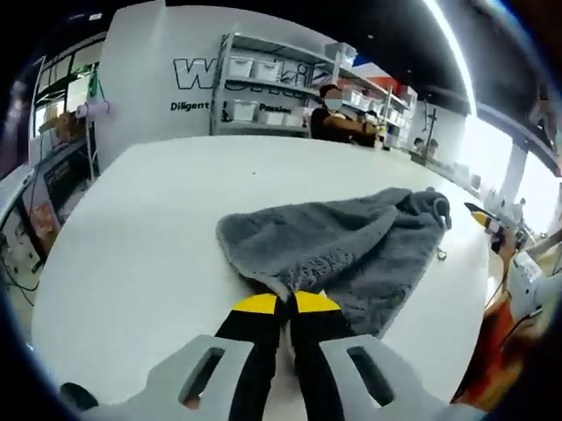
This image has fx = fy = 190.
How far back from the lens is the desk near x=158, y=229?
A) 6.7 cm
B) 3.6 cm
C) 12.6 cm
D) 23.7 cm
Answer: D
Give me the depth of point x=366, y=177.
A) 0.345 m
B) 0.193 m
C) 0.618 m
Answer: C
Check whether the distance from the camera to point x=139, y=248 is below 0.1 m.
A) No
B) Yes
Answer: A
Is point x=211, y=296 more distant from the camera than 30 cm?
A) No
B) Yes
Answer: A
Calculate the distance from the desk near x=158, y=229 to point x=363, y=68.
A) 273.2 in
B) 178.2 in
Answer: B
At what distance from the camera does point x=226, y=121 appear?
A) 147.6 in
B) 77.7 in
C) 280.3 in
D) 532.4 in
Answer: B
